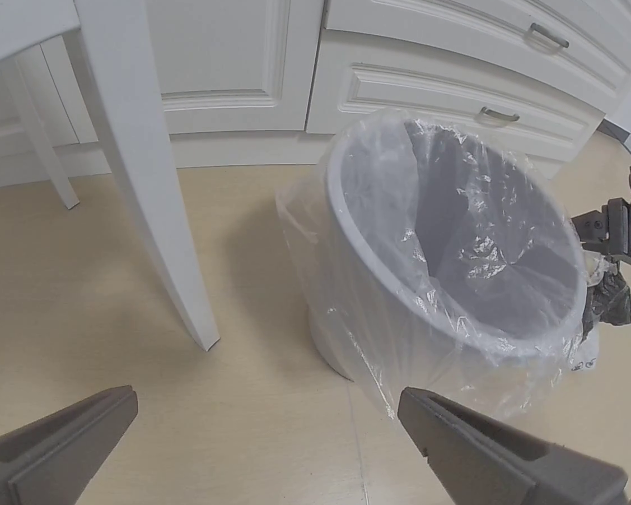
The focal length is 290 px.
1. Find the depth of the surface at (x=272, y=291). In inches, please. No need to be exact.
16 in.
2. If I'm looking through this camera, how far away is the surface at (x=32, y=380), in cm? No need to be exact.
25 cm.
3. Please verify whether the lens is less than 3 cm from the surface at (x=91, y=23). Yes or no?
No.
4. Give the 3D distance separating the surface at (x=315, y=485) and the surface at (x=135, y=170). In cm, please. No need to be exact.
36 cm.
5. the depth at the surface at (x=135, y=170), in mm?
108 mm.
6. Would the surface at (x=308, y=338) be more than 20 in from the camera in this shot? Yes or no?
No.
